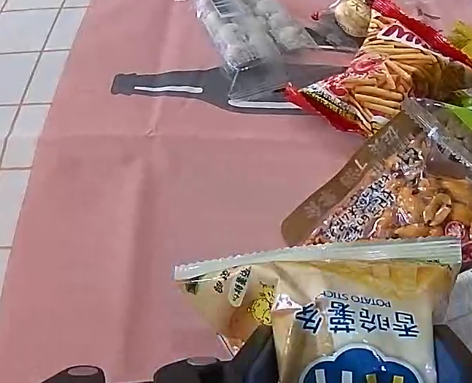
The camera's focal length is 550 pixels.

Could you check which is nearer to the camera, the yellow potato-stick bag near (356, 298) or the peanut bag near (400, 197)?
The yellow potato-stick bag is closer to the camera.

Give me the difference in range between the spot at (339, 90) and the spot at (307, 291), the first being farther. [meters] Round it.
My estimate is 0.13 metres.

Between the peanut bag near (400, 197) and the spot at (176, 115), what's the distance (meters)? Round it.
It comes to 0.13 metres.

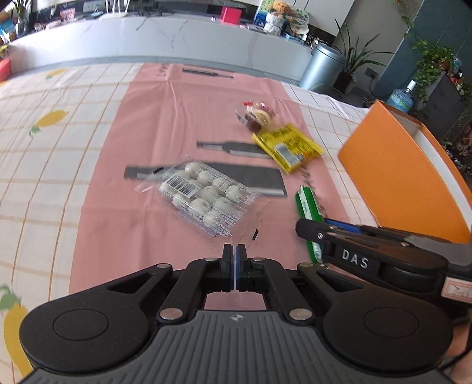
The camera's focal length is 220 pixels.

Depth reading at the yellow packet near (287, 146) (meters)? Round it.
It's 0.27 metres away.

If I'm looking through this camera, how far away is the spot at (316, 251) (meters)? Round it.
I'd estimate 0.19 metres.

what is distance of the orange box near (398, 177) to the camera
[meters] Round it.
About 0.22 metres from the camera.

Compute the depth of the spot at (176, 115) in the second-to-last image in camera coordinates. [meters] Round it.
The camera is 0.30 metres from the spot at (176, 115) in the second-to-last image.

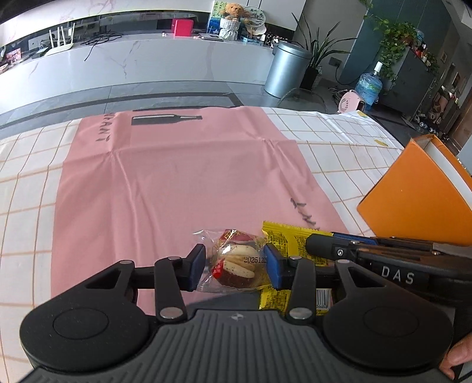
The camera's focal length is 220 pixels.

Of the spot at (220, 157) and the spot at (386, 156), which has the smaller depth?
Pretty sure it's the spot at (220, 157).

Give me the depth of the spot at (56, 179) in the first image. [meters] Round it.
Approximately 0.27 metres.

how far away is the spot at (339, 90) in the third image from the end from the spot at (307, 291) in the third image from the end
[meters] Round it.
Looks like 0.15 metres.

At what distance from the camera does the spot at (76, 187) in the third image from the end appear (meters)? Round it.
I'd say 0.27 metres.

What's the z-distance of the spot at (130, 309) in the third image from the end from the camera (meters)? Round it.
0.23 metres from the camera.

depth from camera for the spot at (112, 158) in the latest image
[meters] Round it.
0.21 metres.

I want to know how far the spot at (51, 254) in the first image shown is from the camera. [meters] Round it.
About 0.25 metres.

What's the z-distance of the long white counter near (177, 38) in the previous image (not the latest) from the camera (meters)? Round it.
The depth is 1.17 metres.

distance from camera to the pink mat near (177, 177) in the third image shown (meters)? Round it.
Approximately 0.22 metres.

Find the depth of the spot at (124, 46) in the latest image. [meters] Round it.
The depth is 0.96 metres.

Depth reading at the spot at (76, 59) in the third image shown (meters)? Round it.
Somewhere near 0.86 metres.

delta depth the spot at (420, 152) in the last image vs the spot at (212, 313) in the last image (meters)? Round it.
Approximately 0.10 metres.

